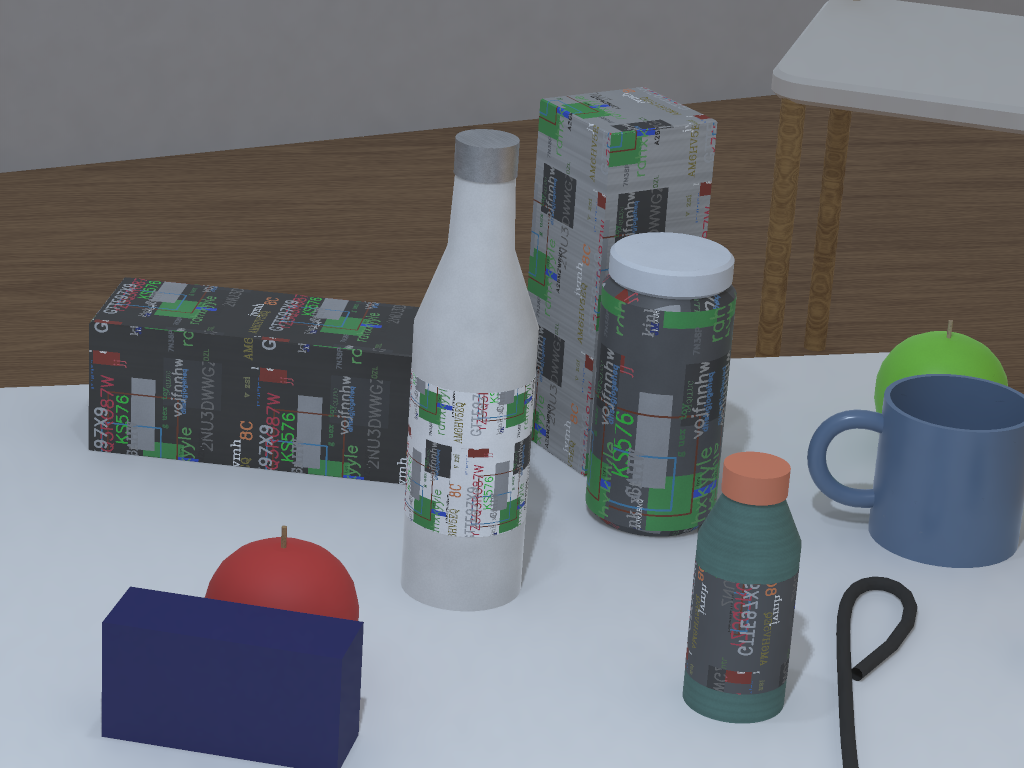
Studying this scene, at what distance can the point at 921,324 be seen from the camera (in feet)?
12.000

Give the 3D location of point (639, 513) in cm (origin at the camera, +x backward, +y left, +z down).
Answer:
(-142.9, -6.6, 6.7)

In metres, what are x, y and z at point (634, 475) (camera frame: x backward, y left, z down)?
(-1.423, -0.063, 0.047)

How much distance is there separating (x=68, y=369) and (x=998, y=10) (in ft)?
6.988

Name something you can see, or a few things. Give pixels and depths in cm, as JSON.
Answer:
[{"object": "mug", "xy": [938, 469], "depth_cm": 140.9}, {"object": "jar", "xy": [661, 383], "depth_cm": 140.1}]

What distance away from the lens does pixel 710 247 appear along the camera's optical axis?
1420 millimetres

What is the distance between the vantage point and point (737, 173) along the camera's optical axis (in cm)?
422.6

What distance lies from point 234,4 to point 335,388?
2710 mm

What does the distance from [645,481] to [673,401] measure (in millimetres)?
47

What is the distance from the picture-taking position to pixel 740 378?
5.429 feet

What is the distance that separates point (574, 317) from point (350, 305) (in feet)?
0.412

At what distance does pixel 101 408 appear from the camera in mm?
1487

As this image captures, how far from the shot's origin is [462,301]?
1.295 meters

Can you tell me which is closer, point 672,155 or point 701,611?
point 701,611

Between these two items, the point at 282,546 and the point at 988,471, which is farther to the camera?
the point at 988,471

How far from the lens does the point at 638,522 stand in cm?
143.1

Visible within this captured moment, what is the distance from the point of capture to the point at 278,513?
143.8cm

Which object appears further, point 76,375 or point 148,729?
point 76,375
